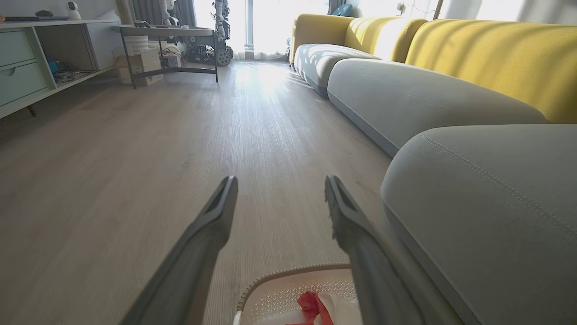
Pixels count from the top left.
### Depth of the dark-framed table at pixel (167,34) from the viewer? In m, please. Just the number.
1.691

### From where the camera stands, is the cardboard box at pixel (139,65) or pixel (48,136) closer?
pixel (48,136)

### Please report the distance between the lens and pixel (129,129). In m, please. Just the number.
1.147

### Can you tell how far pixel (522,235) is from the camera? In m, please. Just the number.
0.315

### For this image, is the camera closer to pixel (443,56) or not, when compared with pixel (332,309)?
Nope

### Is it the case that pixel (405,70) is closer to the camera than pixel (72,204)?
Nope

